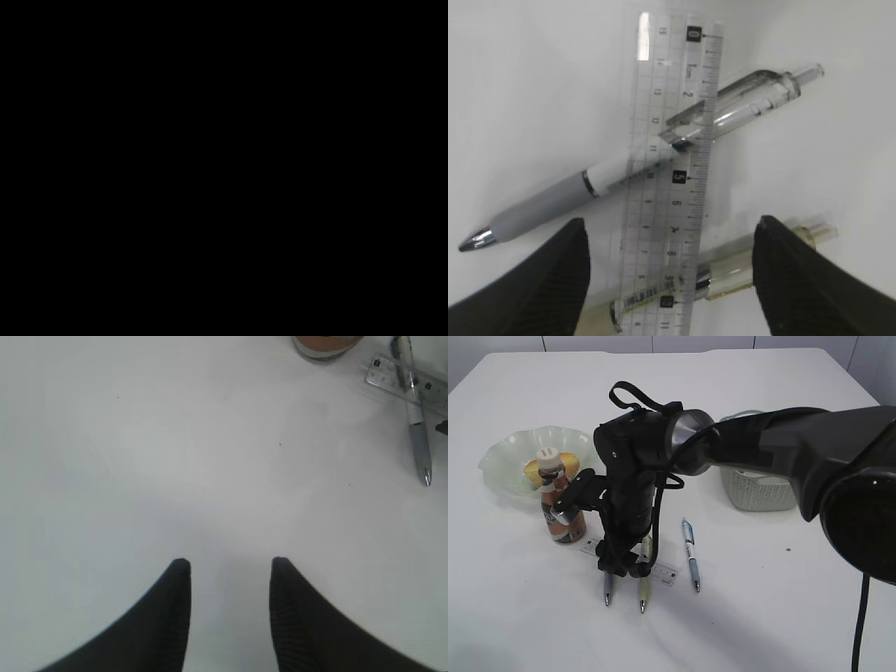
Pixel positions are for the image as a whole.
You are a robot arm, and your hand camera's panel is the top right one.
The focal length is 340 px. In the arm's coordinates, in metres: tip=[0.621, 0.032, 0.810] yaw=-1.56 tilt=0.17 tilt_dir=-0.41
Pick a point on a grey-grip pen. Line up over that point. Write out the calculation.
Grey-grip pen: at (609, 178)
Where the gripper would land: (666, 208)
Offset right in the image ≈ -0.022 m
Offset up in the image ≈ 0.015 m
Image right, in the arm's axes = (cos(yaw), sin(yaw)) = (cos(-1.56), sin(-1.56)) = (0.011, -1.000)
Image up, in the arm's axes = (-sin(yaw), cos(yaw)) = (1.000, 0.011)
Move = offset right × image right + offset up × image up = -0.022 × (0.011, -1.000) + 0.015 × (1.000, 0.011) = (0.015, 0.022) m
New position = tip + move = (0.621, 0.032) + (0.015, 0.022) = (0.636, 0.054) m
Length of the move = √(0.015² + 0.022²) = 0.027 m
Already lined up (within 0.02 m)? 0.027 ≥ 0.02, so no
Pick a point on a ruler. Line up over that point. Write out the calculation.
Ruler: at (672, 161)
Where the gripper would land: (666, 208)
Offset right in the image ≈ 0.001 m
Offset up in the image ≈ 0.021 m
Image right, in the arm's axes = (cos(yaw), sin(yaw)) = (cos(-1.56), sin(-1.56)) = (0.011, -1.000)
Image up, in the arm's axes = (-sin(yaw), cos(yaw)) = (1.000, 0.011)
Move = offset right × image right + offset up × image up = 0.001 × (0.011, -1.000) + 0.021 × (1.000, 0.011) = (0.021, -0.001) m
New position = tip + move = (0.621, 0.032) + (0.021, -0.001) = (0.642, 0.031) m
Length of the move = √(0.021² + (-0.001)²) = 0.021 m
Already lined up (within 0.02 m)? 0.021 ≥ 0.02, so no
